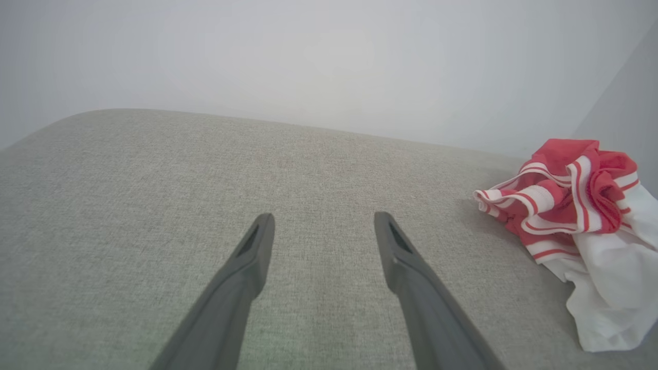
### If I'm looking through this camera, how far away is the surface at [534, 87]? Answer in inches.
~21.0 inches

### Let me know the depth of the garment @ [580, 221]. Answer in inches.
~7.1 inches

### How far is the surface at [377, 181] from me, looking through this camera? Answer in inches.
~10.6 inches

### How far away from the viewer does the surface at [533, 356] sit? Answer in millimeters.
~149 millimeters

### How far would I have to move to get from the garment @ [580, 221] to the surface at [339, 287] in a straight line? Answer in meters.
~0.187 meters

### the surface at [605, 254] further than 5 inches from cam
Yep

